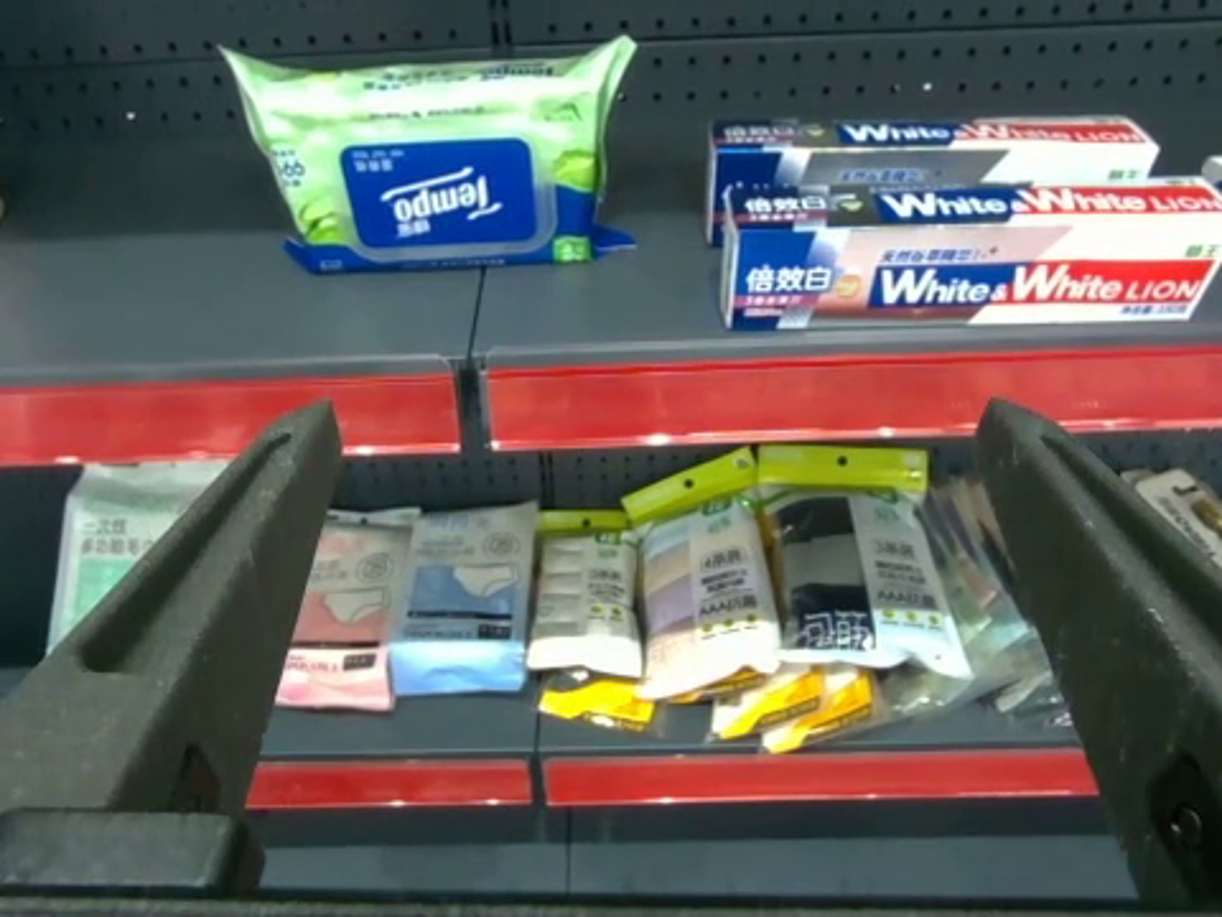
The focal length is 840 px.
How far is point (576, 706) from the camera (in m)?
0.708
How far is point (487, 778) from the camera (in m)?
0.701
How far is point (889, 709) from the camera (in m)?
0.643
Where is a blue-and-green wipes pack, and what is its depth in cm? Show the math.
Pixel: (423, 141)
Opposite edges: (272, 160), (605, 150)
Size in the image = √((605 − 272)² + (160 − 150)²) = 333 px
True size ≈ 16.4 cm
Depth = focal length × true size / size in the image = 840 × 16.4 / 333 = 41.4 cm
